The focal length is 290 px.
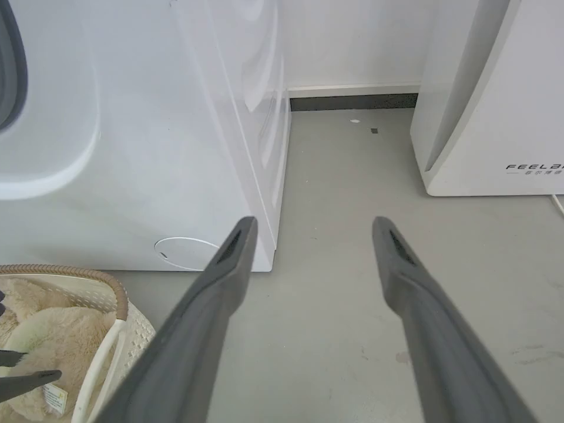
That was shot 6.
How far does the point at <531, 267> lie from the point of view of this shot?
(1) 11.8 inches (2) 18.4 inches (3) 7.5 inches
(2)

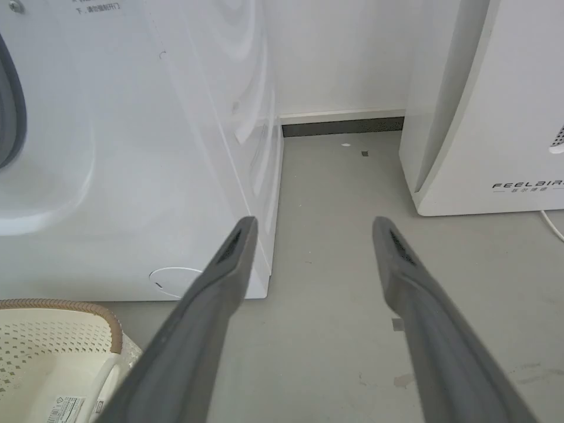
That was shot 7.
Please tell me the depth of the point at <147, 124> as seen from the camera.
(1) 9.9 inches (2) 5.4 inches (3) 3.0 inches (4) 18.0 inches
(1)

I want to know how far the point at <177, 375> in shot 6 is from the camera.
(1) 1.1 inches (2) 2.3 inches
(2)

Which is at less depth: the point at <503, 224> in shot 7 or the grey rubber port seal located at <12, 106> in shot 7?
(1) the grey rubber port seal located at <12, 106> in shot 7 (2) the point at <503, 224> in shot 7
(1)

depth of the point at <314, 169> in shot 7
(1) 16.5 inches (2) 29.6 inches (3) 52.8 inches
(2)

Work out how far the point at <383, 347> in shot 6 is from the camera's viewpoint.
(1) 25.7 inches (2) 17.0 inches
(2)

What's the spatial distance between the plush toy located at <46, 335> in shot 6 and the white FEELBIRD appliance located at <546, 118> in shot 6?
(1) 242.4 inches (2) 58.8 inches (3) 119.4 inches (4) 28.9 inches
(4)

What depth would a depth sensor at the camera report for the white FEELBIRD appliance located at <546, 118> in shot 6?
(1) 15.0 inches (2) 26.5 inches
(1)

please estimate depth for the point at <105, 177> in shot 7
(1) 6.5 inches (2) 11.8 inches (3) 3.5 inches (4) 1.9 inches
(2)

